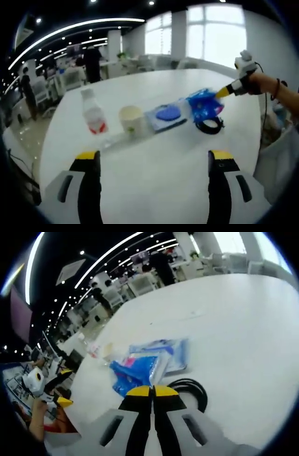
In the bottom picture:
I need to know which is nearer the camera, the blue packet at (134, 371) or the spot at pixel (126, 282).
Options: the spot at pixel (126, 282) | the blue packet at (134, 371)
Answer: the blue packet at (134, 371)
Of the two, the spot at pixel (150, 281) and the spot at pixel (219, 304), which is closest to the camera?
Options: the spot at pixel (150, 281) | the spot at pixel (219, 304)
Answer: the spot at pixel (219, 304)
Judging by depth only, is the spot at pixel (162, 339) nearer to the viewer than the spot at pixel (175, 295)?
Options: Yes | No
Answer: Yes
